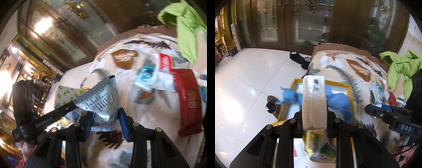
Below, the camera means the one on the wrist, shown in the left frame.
If you measured from the camera, how much farther would pixel [51, 103] be than the crumpled grey-white printed sachet @ [102, 99]?
A. 1.794 metres
B. 2.641 metres
Answer: A. 1.794 metres
which one is more distant the teal packet @ [146, 73] or the red-and-white packet @ [164, 62]
A. the teal packet
B. the red-and-white packet
Answer: A. the teal packet
Is it pixel [105, 67] or the blanket @ [148, 116] that's farther from the camera?
A. pixel [105, 67]
B. the blanket @ [148, 116]
Answer: A. pixel [105, 67]
How far do you reckon the red-and-white packet @ [164, 62] is from pixel [65, 48]?
A. 1.718 metres
B. 0.386 metres
C. 0.815 metres
D. 0.183 metres
Answer: A. 1.718 metres
Farther one, pixel [87, 117] or pixel [95, 136]?
A. pixel [95, 136]
B. pixel [87, 117]
Answer: A. pixel [95, 136]
Camera-to-pixel [65, 48] range?
A. 2.377 metres
B. 0.750 metres
C. 4.233 metres
D. 1.335 metres
Answer: D. 1.335 metres
Need depth of pixel [92, 117] from the camera.
A. 0.059 metres
B. 0.097 metres
Answer: B. 0.097 metres
Report the depth value at pixel [169, 75].
A. 0.094 metres
B. 0.238 metres
C. 0.150 metres
Answer: C. 0.150 metres
